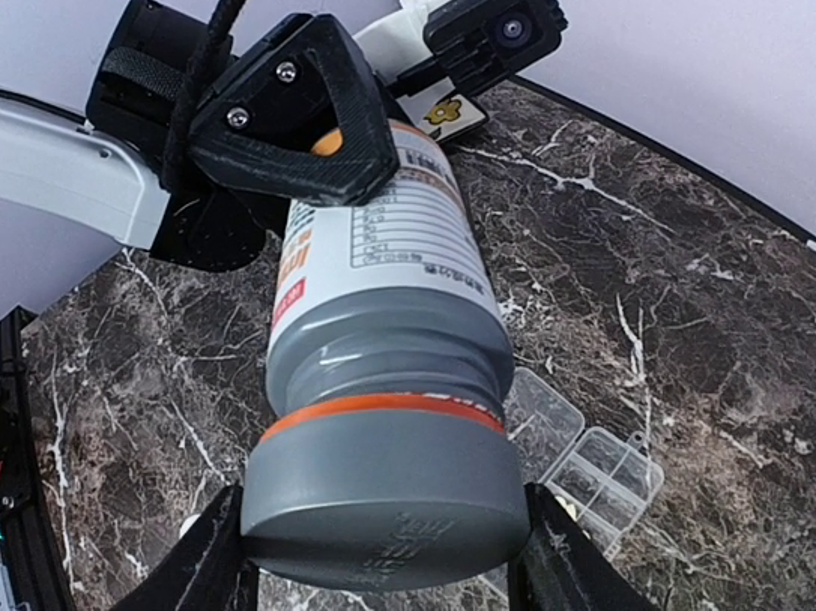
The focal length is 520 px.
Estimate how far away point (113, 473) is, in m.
0.401
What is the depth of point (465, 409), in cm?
8.0
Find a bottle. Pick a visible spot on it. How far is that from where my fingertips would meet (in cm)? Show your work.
Where the fingertips would meet: at (382, 512), depth: about 9.4 cm
Bottle: at (383, 487), depth: about 6.7 cm
Forward = object depth - fingertip depth = 6.7 - 9.4 = -2.7 cm
Right of the fingertips: about 0.0 cm
Down from the fingertips: about -1.9 cm
Straight-line distance = sqrt(forward^2 + right^2 + down^2) = sqrt((-2.7)^2 + 0.0^2 + (-1.9)^2) = 3.3 cm
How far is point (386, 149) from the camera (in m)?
0.120
